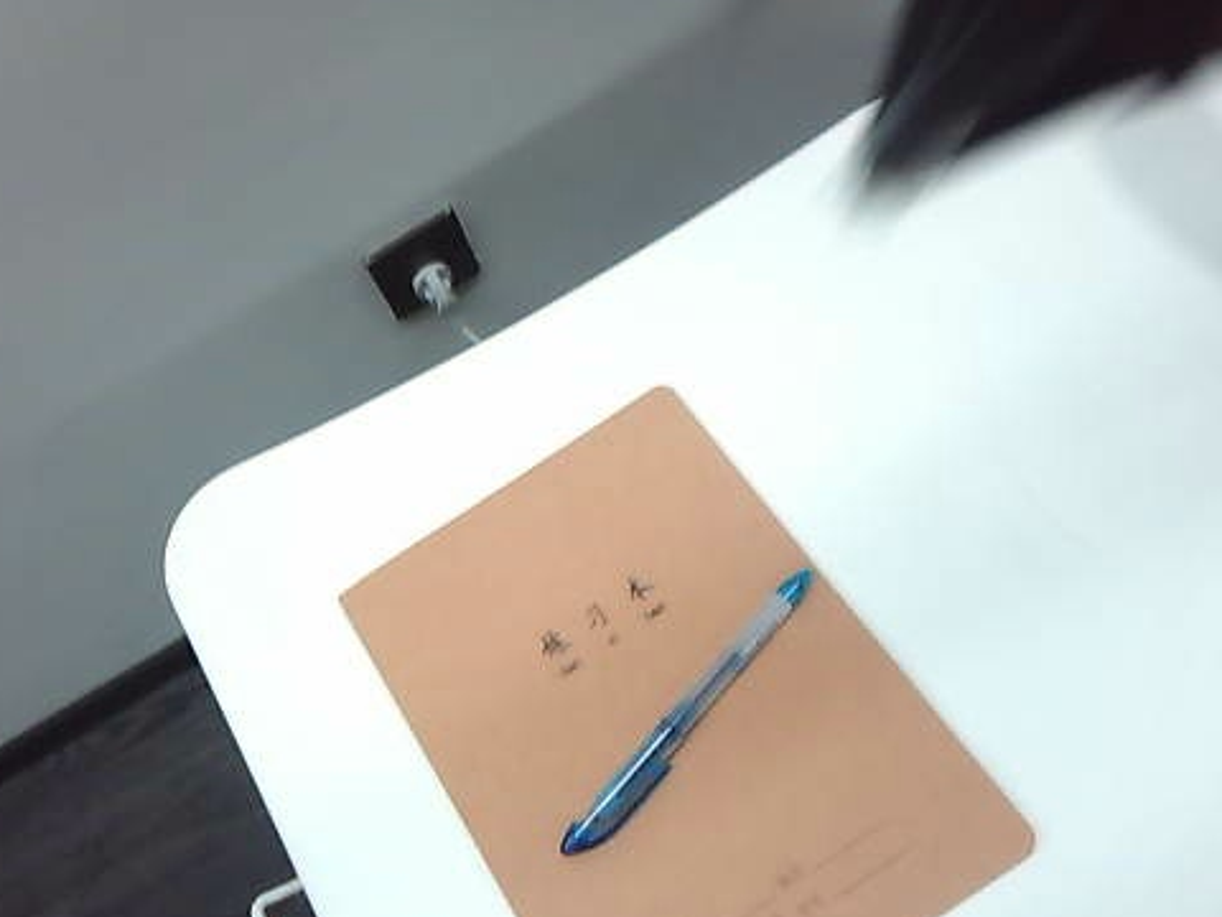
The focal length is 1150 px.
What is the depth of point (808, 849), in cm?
43.8
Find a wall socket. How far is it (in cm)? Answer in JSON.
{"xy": [418, 255], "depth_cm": 98.7}
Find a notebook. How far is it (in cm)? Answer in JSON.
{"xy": [479, 666], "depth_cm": 49.9}
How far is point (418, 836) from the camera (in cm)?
47.8
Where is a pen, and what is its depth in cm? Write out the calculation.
Position in the image: (688, 714)
Endpoints: (572, 854), (811, 573)
Apparent size = √((811 − 572)² + (854 − 573)²) = 369 px
Actual size ≈ 15.1 cm
Distance = focal length × actual size ÷ apparent size = 1150 × 15.1 ÷ 369 = 47.1 cm
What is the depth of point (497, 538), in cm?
52.1
